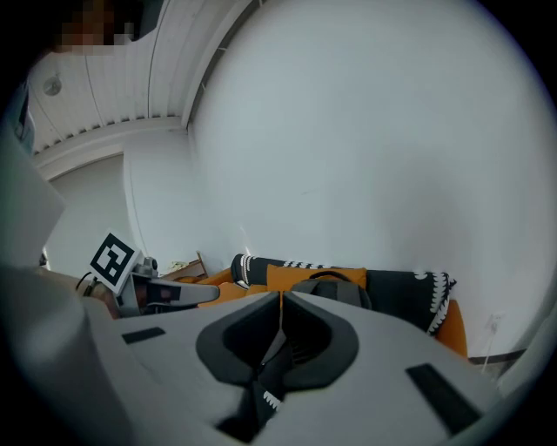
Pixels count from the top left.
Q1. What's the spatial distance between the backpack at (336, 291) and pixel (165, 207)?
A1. Around 212 cm.

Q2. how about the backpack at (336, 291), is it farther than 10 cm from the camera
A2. Yes.

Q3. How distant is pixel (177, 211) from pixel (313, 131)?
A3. Around 194 cm.

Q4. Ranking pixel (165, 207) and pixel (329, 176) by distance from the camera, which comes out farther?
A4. Pixel (165, 207).

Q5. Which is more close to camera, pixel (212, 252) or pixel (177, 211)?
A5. Pixel (177, 211).

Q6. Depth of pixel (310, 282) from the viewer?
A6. Around 43 cm.

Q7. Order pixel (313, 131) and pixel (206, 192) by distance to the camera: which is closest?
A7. Pixel (313, 131).

